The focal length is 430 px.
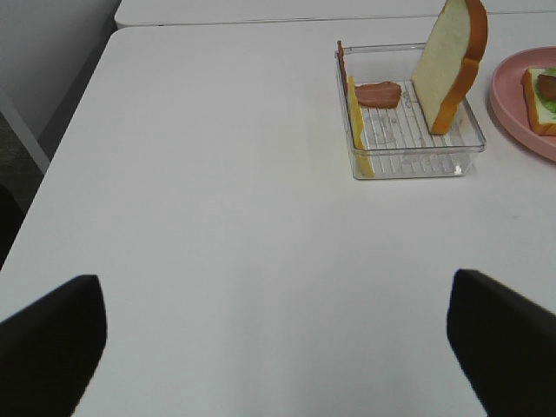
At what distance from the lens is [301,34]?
663mm

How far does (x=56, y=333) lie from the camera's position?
9.6 cm

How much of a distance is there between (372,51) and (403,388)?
0.40 metres

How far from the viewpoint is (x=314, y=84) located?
0.58m

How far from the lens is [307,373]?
0.34 metres

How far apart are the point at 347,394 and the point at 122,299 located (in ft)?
0.68

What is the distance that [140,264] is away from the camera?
16.12 inches

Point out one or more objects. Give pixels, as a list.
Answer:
- tray (407, 143)

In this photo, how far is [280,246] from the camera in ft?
1.37

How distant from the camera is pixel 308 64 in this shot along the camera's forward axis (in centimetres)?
61.2

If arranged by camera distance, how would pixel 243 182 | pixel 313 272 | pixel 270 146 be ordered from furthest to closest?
1. pixel 270 146
2. pixel 243 182
3. pixel 313 272

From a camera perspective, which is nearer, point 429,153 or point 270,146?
point 429,153

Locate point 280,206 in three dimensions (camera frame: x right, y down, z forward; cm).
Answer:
(0.4, 1.8, 44.9)

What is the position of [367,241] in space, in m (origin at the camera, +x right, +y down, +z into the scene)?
(0.088, 0.051, 0.416)

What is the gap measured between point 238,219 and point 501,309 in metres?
0.35

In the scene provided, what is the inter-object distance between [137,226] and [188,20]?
410 mm

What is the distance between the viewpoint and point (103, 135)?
531 mm

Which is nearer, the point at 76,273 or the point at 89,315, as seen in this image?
the point at 89,315
